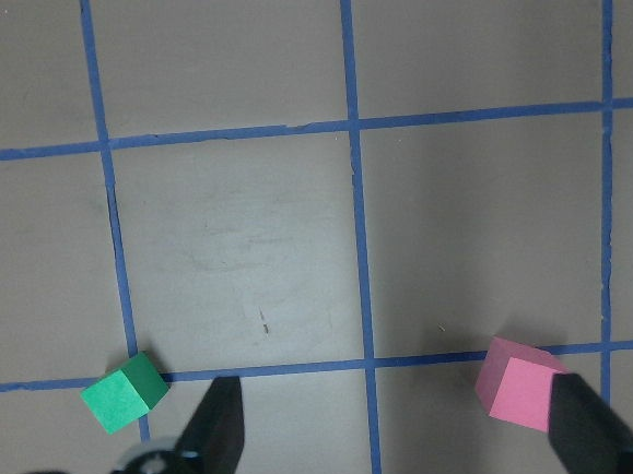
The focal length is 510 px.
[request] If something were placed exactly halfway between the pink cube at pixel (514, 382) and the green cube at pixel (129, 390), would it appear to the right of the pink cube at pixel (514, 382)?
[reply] No
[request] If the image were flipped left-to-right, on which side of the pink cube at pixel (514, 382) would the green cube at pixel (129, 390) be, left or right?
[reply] Right
